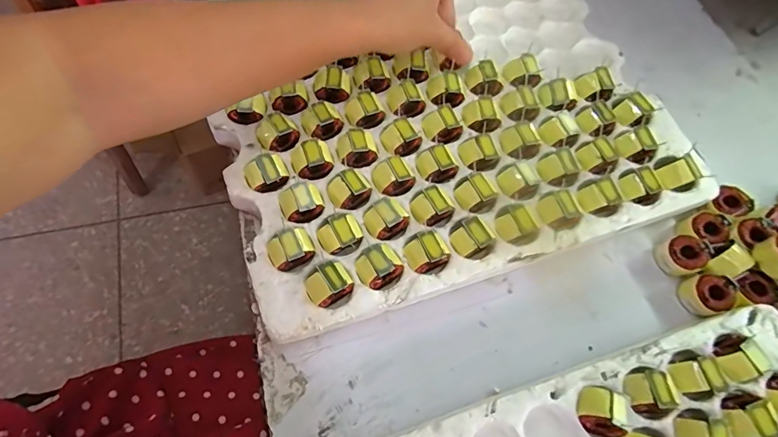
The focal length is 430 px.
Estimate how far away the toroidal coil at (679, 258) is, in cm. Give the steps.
Endpoints: (654, 255), (711, 255)
Real span ≈ 4.6 cm
Span in the image = 711 − 654 = 57 px
Distance = focal length × real span / span in the image = 430 × 4.6 / 57 = 34.7 cm
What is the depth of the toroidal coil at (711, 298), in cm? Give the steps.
Endpoints: (677, 295), (738, 295)
Real span ≈ 4.7 cm
Span in the image = 738 − 677 = 61 px
Distance = focal length × real span / span in the image = 430 × 4.7 / 61 = 33.1 cm
